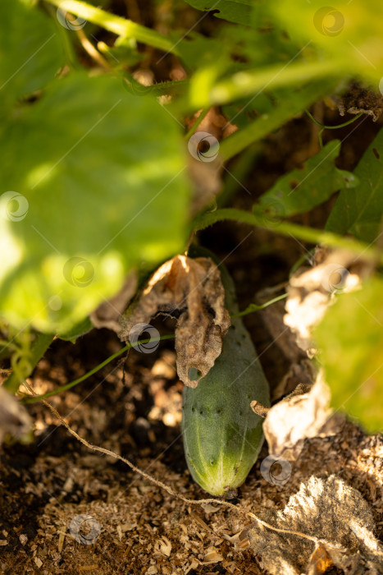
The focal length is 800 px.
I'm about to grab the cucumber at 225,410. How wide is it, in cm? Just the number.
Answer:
3.9
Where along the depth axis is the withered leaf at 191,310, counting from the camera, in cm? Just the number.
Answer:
35.6
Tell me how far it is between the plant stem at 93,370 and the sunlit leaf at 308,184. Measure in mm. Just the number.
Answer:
139
